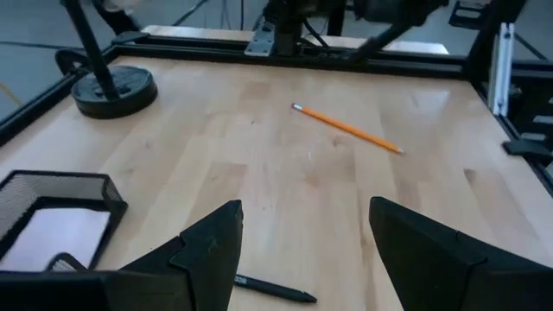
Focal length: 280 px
Question: Check: the orange pencil seen at x=346, y=127 nearer than 0.8 m to camera? True or false?
Answer: true

Question: Estimate how far from the lens the spot at x=57, y=142 is. Report lengths in m. Number only.
Answer: 0.398

Question: how much further back is the spot at x=507, y=47 compared to the spot at x=200, y=213
Report lengths in m. Number only.
Answer: 0.149

Question: how far away is the spot at x=487, y=100 from the camera in this shot
Report lengths in m. Number only.
Answer: 0.478

Question: Which is at less depth: the spot at x=283, y=38 or the spot at x=496, y=115?
Answer: spot at x=496, y=115

Question: the spot at x=22, y=128 further than 0.2 m from cam
True or false?
Answer: true

